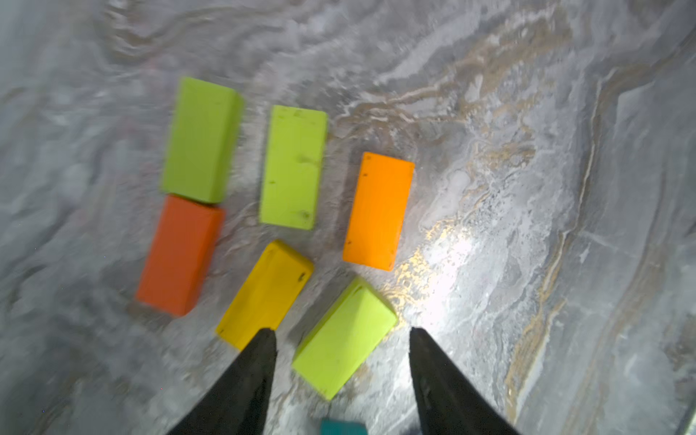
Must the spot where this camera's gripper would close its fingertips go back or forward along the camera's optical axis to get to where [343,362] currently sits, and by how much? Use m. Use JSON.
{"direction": "forward", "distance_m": 0.041}

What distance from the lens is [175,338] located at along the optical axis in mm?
152

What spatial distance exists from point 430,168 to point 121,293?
202mm

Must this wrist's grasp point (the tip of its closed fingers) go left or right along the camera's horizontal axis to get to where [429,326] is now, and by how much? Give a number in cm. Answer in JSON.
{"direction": "right", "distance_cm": 5.3}

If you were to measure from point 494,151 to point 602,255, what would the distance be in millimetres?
86

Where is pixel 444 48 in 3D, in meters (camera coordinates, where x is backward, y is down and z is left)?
(-0.137, -0.083, -0.058)

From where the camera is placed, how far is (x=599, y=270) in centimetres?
14.3

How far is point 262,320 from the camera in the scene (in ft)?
0.45

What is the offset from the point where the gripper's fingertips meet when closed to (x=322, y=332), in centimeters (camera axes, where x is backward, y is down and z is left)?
(-4.0, 1.6, 1.2)

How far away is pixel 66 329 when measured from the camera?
0.504 ft

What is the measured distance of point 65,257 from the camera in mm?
150

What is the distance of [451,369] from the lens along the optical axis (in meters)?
0.07

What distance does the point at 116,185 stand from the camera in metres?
0.15

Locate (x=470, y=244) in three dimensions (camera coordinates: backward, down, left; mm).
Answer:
(-144, 21, -76)

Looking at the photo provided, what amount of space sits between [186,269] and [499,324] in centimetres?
18.5

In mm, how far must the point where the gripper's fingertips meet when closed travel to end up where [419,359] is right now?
29

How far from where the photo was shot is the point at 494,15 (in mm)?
136

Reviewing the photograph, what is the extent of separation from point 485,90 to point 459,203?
0.06 meters

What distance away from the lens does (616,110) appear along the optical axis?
0.14m

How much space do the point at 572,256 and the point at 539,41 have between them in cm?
11.7

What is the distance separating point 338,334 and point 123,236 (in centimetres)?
14.1

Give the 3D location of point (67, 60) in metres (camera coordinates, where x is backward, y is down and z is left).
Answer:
(-0.143, -0.080, 0.162)
